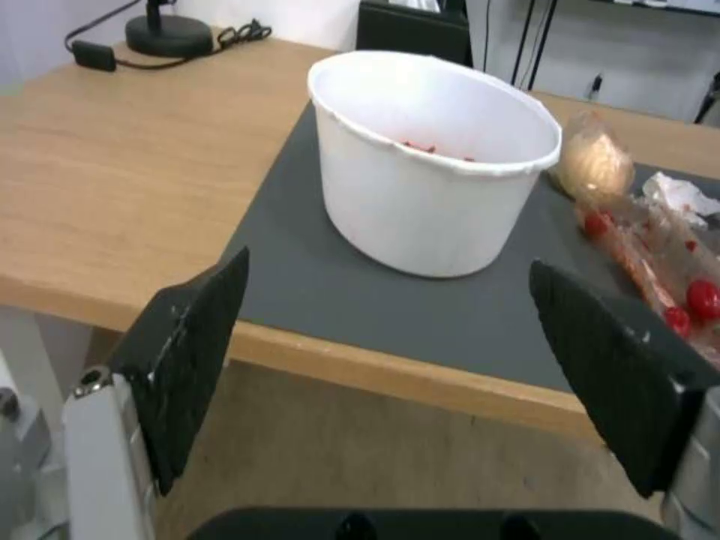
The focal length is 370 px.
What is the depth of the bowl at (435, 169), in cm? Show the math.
True size: about 17.8 cm
Opposite edges: (318, 132), (526, 198)
Apparent size = sqrt((526 - 318)^2 + (198 - 132)^2) = 218 px
Depth = focal length * true size / apparent size = 370 * 17.8 / 218 = 30.2 cm
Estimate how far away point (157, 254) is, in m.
0.306
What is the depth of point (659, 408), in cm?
7.4
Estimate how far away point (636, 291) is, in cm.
35.1
